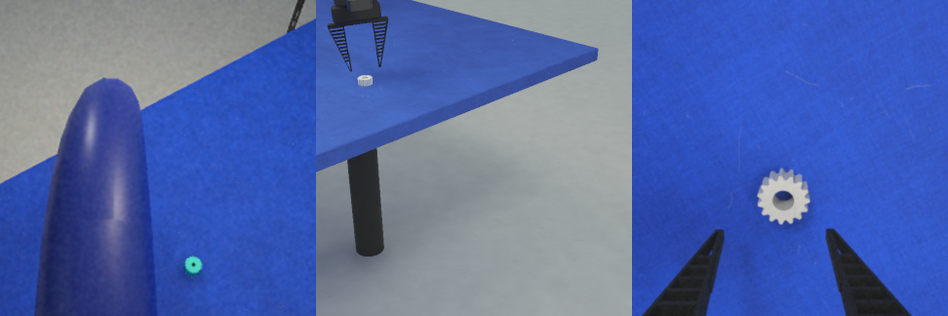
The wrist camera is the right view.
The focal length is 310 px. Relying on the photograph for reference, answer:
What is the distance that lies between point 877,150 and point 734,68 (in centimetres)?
8.7

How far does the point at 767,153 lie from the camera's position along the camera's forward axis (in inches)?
6.71

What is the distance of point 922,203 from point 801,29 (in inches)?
4.50

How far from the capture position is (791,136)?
6.59 inches

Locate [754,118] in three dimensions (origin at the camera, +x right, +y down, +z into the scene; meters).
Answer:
(-0.019, -0.021, 0.165)

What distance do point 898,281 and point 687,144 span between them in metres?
0.150

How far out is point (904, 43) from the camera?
0.504ft

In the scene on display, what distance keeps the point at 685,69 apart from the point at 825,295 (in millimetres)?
158

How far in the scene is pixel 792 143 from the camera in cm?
16.9

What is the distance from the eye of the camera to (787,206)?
6.71 inches

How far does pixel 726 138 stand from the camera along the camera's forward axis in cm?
16.8

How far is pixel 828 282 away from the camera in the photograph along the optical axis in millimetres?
193

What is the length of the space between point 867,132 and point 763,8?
8.2 cm

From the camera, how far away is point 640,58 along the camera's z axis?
157 mm

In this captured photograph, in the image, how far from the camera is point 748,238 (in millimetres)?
185

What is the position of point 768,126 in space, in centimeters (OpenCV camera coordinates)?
(-1.2, -1.7, 16.6)

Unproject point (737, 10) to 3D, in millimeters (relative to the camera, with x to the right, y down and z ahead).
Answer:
(-26, -73, 150)
